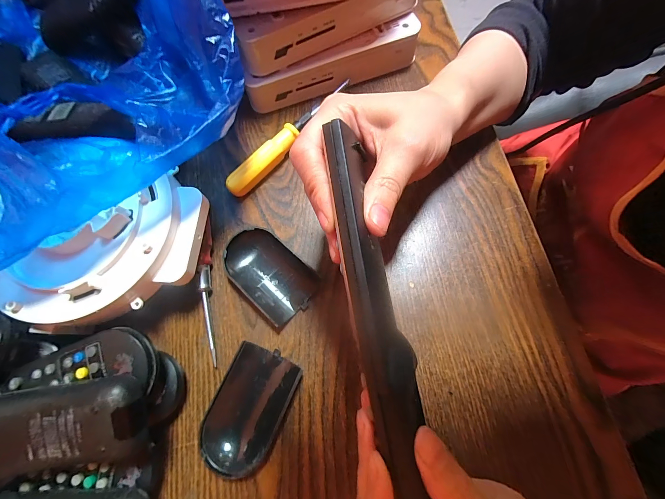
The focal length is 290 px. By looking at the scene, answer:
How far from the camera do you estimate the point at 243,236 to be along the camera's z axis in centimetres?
24.2

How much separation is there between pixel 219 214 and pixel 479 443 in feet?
0.894

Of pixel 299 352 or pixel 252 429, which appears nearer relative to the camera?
pixel 252 429

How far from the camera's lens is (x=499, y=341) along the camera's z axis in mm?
219

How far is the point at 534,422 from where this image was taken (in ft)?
0.664

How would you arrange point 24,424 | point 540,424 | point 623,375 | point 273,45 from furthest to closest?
point 623,375
point 273,45
point 540,424
point 24,424

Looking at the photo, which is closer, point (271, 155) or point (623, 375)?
point (271, 155)

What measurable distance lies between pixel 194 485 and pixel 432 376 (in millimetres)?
184

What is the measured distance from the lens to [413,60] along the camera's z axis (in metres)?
0.304

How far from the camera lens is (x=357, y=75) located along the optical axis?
291 mm

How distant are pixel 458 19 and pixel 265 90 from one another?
143.8 cm

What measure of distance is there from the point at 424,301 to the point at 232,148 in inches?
9.04

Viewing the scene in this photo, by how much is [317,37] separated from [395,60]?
8.4cm

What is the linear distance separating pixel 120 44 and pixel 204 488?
0.424 metres

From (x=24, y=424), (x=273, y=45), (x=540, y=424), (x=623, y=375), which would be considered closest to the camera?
(x=24, y=424)

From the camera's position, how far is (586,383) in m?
0.207

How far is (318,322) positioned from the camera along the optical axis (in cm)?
23.1

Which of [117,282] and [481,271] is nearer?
[117,282]

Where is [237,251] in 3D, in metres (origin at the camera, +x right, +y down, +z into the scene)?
(-0.079, 0.002, 0.240)

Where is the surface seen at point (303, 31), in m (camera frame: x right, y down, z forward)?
(-0.025, -0.188, 0.249)

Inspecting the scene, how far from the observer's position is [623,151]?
0.205 metres

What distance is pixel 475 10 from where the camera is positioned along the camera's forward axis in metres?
1.244

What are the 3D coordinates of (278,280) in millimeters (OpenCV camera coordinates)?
(-45, 26, 240)
